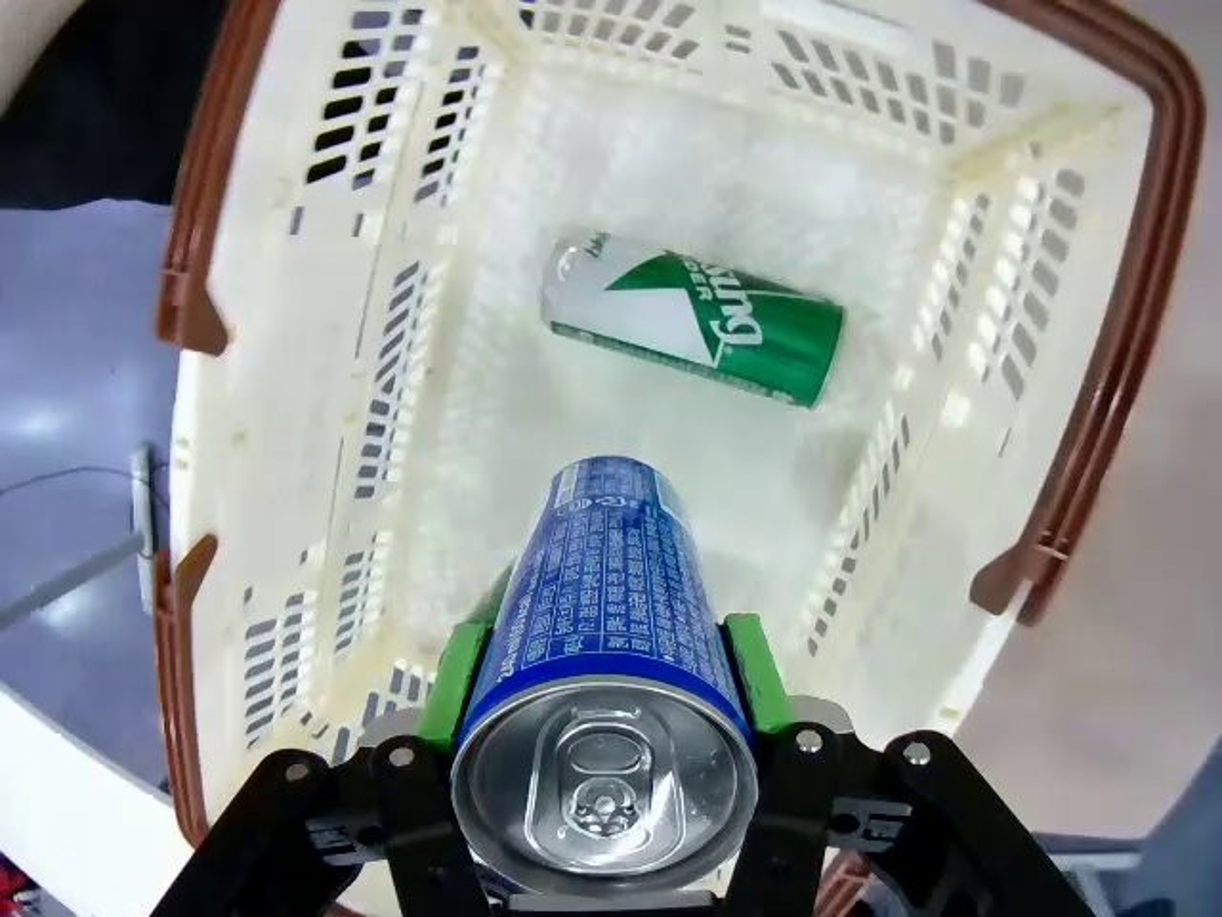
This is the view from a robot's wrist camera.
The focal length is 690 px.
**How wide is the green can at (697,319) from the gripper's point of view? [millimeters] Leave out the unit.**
48

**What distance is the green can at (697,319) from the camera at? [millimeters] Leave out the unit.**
292

